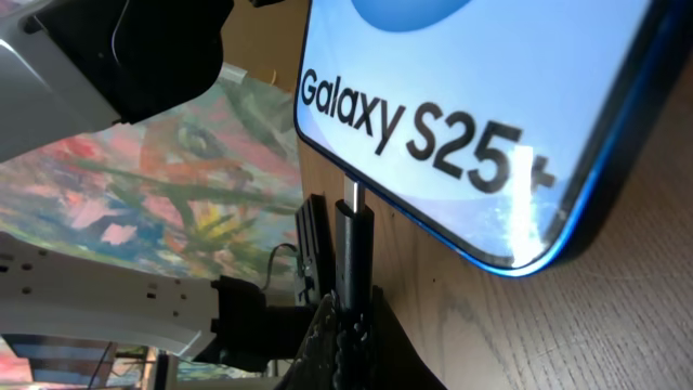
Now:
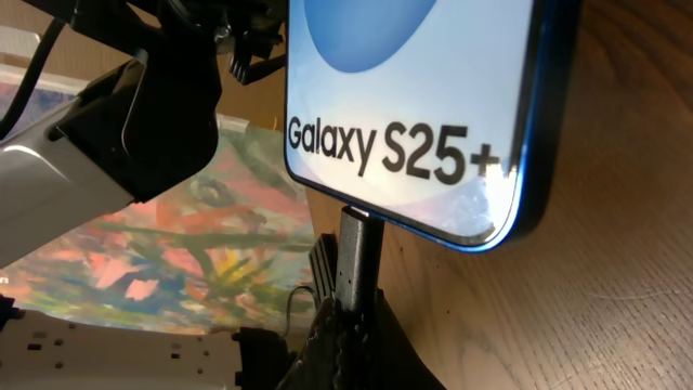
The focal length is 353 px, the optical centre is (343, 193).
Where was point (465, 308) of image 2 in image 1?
[452, 277]
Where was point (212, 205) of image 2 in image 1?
[199, 156]
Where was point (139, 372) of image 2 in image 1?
[112, 306]
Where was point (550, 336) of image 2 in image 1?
[536, 310]
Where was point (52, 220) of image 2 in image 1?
[26, 123]
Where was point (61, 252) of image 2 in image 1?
[35, 186]
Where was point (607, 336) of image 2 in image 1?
[595, 313]
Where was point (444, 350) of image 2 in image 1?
[425, 317]
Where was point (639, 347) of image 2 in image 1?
[626, 326]
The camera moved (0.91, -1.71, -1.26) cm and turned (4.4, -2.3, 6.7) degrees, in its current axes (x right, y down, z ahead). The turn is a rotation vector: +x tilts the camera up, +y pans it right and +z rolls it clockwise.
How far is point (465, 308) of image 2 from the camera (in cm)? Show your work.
Match in image 1: (452, 277)
Lens distortion: small
With the camera's turn undone = (452, 277) rotated by (-4.4, 2.3, -6.7) degrees = (481, 293)
Shift in x = 481 - 465 = 16 px
Pixels from centre = 481 - 343 = 138 px
Depth = (focal length * move right - pixels from centre * move ahead) / shift = (353 * 0.91 - 138 * (-1.26)) / 16 = (321.23 - (-173.88)) / 16 = 495.11 / 16 = 30.9 cm
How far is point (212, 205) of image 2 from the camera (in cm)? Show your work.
Match in image 1: (199, 156)
Lens distortion: small
With the camera's turn undone = (199, 156) rotated by (-4.4, 2.3, -6.7) degrees = (214, 199)
Shift in y = 199 - 205 = -6 px, too small to triangulate
Depth ~ 98.8 cm
